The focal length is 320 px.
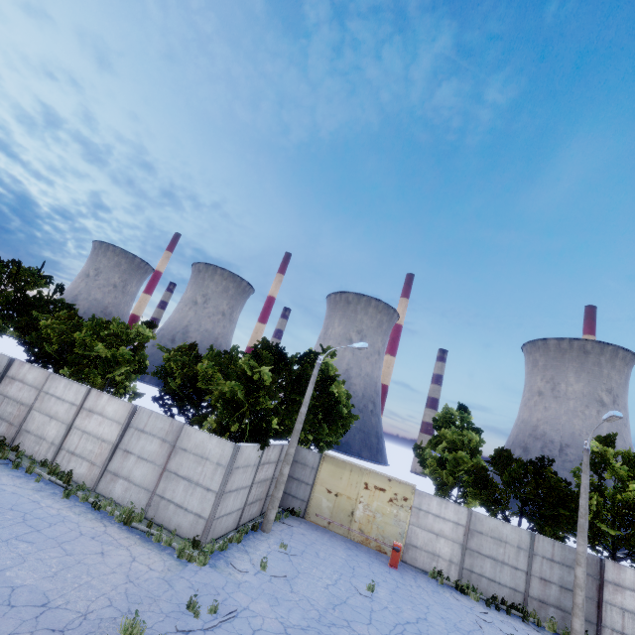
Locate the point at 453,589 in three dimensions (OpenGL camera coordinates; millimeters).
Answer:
(6831, -13638, -15898)

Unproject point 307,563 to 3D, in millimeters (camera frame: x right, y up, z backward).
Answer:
(-443, -10435, -13492)

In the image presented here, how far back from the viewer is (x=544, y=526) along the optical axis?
18000 mm

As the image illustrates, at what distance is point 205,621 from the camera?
27.1 ft

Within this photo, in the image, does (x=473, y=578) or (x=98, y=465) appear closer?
(x=98, y=465)

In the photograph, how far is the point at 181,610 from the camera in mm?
8367

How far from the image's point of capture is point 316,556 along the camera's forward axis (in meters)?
14.5

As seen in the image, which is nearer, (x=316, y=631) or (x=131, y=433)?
(x=316, y=631)

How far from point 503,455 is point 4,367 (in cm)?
3021

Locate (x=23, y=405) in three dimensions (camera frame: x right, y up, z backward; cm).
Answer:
(-1465, -437, -1581)

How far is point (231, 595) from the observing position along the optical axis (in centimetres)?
966

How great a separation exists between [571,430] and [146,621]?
92.6 metres

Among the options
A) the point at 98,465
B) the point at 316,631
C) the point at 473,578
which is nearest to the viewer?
the point at 316,631

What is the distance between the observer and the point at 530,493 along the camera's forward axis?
62.2ft

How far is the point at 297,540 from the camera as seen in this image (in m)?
15.6

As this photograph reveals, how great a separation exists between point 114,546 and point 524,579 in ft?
61.8

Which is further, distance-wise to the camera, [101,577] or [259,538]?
[259,538]

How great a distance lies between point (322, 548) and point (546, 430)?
3263 inches

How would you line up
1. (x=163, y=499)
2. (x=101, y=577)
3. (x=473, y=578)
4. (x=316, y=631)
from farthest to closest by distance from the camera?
1. (x=473, y=578)
2. (x=163, y=499)
3. (x=316, y=631)
4. (x=101, y=577)

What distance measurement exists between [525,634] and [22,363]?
88.8 feet

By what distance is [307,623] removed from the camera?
31.3 feet

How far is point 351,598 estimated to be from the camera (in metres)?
11.8

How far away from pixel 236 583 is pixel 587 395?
3688 inches
